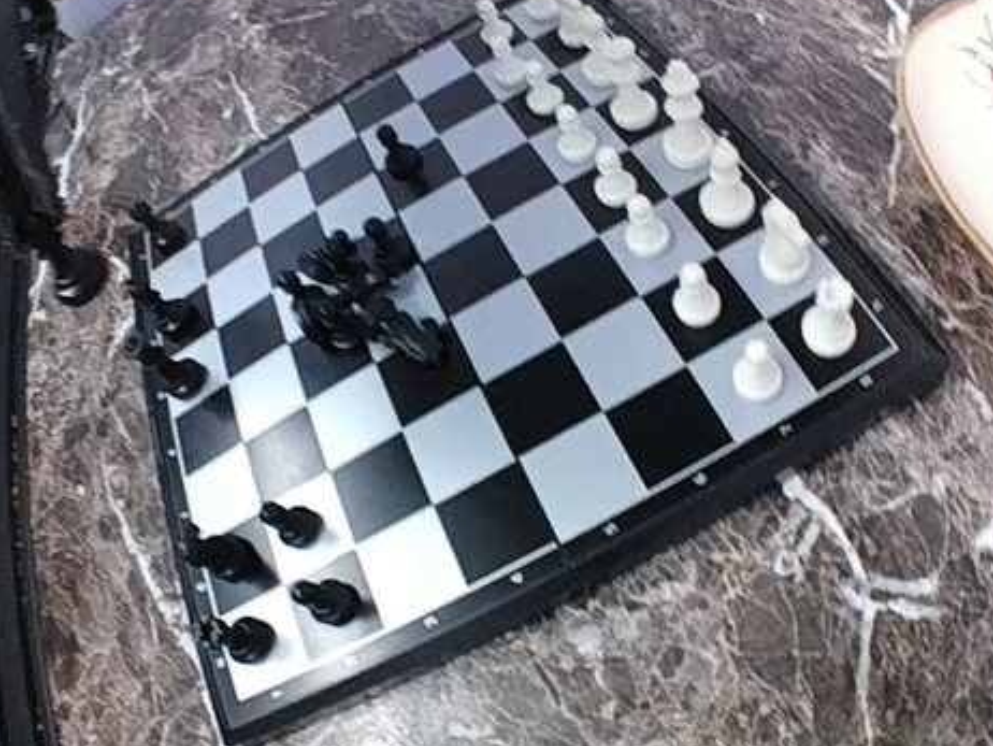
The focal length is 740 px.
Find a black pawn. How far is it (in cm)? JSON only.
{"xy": [297, 523], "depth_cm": 25.2}
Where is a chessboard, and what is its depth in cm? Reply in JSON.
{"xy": [579, 435], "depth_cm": 24.0}
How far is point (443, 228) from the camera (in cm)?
29.2
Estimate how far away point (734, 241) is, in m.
0.247
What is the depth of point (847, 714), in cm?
19.4
